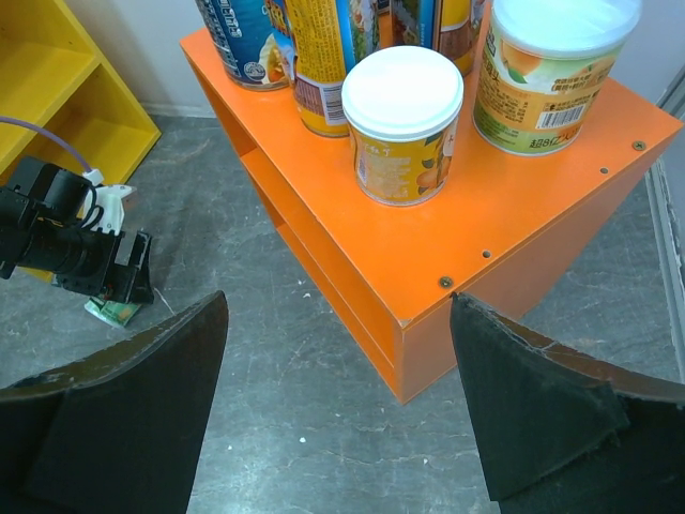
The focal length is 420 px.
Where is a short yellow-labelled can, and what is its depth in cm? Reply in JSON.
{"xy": [402, 95], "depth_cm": 22.2}
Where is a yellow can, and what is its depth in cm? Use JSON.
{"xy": [334, 32], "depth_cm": 23.5}
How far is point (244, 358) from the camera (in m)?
0.603
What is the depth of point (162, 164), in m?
0.793
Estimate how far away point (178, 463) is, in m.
0.105
